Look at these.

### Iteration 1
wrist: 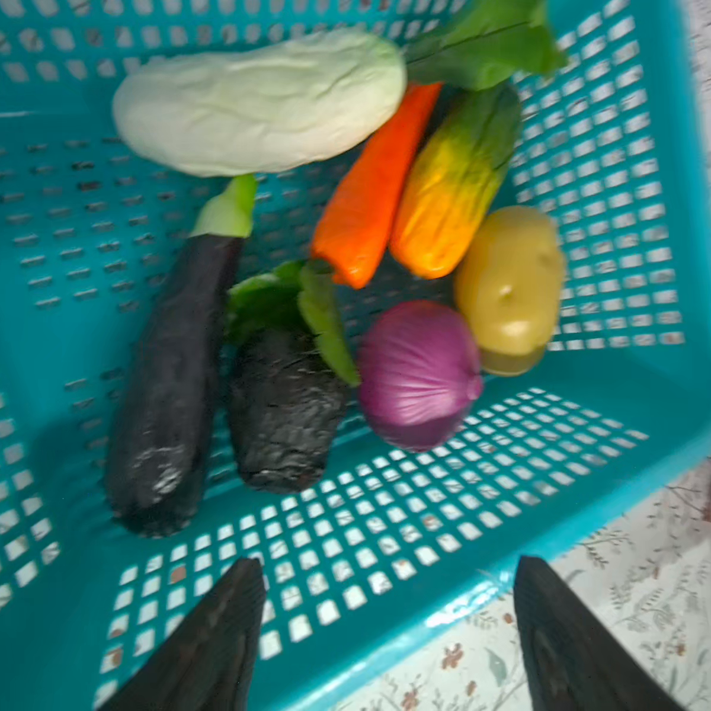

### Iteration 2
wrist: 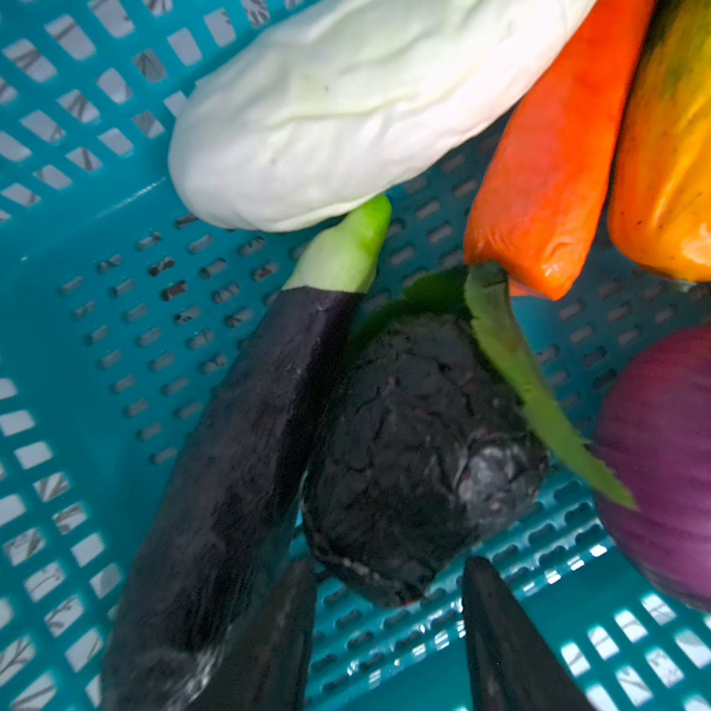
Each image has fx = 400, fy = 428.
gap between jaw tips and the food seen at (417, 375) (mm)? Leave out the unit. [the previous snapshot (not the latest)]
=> 101

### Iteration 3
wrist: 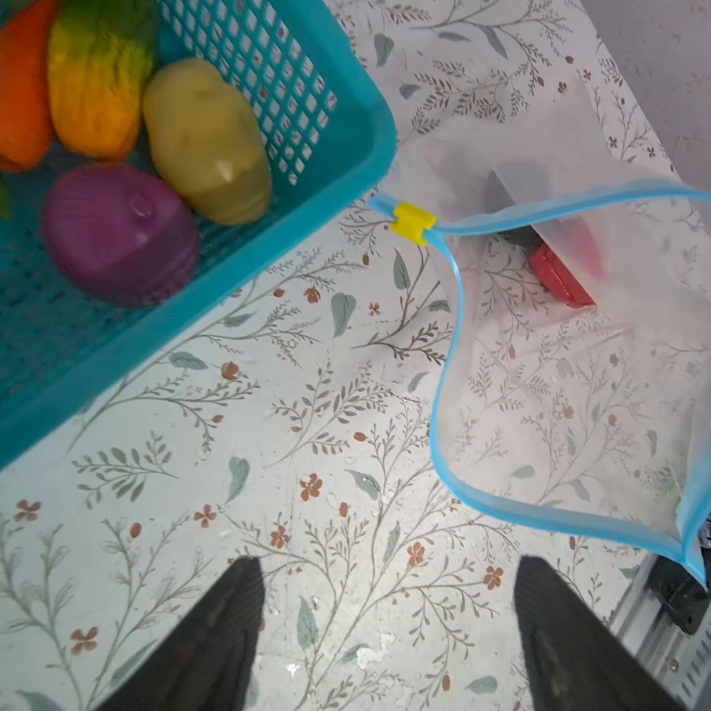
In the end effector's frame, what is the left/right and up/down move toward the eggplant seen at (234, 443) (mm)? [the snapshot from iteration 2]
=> 37 to the left and 25 up

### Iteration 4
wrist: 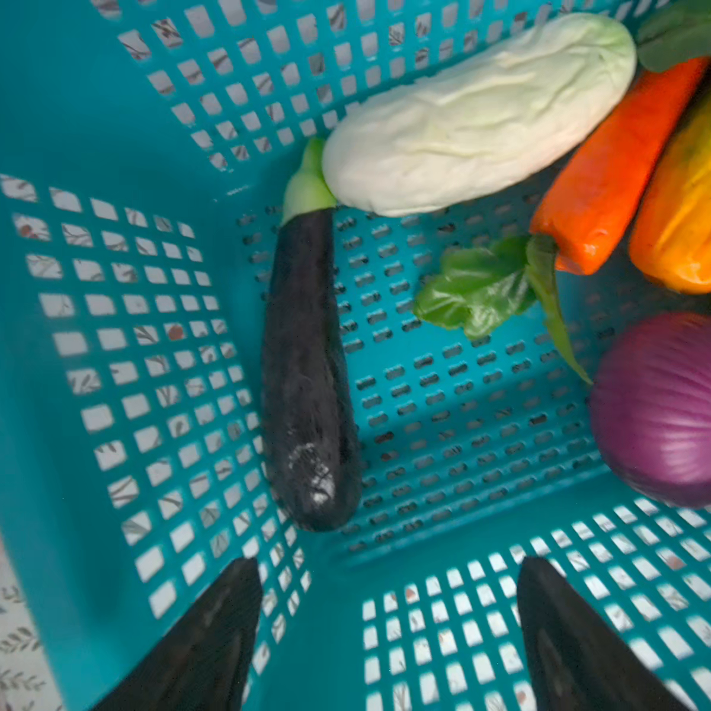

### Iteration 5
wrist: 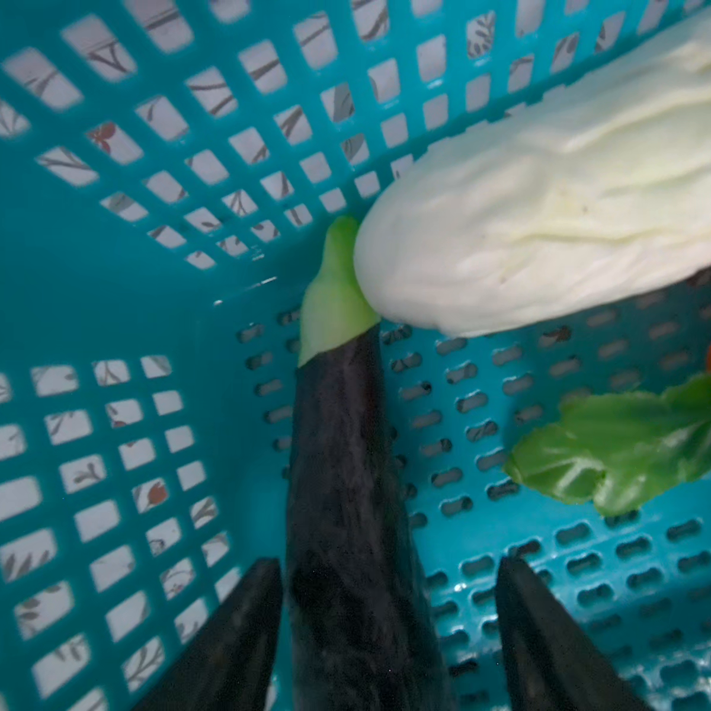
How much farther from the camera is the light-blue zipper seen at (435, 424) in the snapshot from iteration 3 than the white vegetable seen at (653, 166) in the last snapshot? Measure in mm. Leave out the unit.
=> 229
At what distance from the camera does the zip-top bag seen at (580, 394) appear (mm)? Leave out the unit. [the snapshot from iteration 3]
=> 384
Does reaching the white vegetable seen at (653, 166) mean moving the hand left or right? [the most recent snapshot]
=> right
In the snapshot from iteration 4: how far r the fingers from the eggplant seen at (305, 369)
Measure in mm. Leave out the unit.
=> 89
